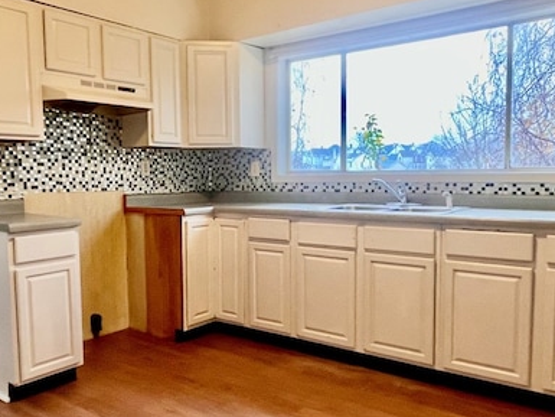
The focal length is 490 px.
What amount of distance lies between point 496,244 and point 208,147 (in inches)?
87.5

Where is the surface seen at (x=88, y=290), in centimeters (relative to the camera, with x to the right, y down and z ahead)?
(-132, 57, 339)

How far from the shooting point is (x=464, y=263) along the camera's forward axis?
8.09ft

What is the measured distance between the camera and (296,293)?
3094mm

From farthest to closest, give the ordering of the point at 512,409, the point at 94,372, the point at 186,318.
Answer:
1. the point at 186,318
2. the point at 94,372
3. the point at 512,409

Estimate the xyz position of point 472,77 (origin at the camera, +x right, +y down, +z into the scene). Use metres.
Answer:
(1.21, -0.82, 3.10)

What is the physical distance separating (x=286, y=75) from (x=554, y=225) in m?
2.35

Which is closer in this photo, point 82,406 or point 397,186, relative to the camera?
point 82,406

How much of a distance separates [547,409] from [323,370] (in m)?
1.13

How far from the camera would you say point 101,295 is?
347cm

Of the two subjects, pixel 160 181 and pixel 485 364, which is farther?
pixel 160 181

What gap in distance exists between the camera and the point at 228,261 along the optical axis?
3430 millimetres

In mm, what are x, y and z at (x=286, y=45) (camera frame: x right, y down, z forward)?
(63, -1257, 3813)

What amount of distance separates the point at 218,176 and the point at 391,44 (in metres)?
1.78

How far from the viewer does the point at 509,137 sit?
2.97 metres

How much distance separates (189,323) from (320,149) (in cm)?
162

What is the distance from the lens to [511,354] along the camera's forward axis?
237 cm

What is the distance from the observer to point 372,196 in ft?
11.3

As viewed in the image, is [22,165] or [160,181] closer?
[22,165]

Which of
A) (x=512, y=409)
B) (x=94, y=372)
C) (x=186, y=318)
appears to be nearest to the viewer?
(x=512, y=409)

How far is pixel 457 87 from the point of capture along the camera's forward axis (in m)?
3.16

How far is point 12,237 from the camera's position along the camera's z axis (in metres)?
2.36

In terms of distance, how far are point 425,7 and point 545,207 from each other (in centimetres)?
134
